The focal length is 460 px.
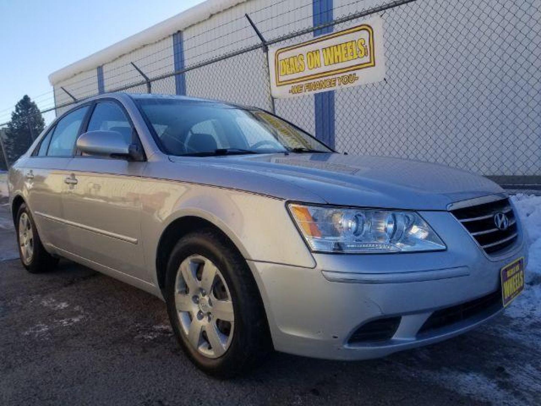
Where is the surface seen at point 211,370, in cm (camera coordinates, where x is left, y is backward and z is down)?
(30, -231, 84)

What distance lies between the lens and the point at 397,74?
8016 mm

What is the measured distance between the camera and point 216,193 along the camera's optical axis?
2273mm

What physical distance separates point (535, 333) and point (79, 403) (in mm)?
2642

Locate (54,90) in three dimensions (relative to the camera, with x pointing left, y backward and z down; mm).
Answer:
(9243, -19609, -4818)

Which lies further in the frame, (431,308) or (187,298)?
(187,298)

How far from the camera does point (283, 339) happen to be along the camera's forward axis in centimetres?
202

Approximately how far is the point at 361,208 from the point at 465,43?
6.45 m

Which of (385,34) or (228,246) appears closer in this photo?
(228,246)

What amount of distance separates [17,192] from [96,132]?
2136 mm

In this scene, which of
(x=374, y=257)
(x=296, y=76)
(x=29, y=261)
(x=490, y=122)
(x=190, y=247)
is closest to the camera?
(x=374, y=257)

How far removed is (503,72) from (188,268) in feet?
21.2

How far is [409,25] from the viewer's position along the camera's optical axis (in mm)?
7609

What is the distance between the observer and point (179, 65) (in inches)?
488

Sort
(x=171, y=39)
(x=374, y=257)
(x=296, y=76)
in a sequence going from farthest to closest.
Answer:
(x=171, y=39) > (x=296, y=76) > (x=374, y=257)

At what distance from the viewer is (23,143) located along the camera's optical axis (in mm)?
14750

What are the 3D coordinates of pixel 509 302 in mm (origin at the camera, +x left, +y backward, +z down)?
(-1170, -2244, 487)

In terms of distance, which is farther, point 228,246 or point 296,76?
point 296,76

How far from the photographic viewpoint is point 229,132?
327cm

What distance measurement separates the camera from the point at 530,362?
2494 millimetres

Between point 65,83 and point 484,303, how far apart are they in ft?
65.7

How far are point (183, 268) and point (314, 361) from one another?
0.88 metres

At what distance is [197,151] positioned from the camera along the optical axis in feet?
9.55
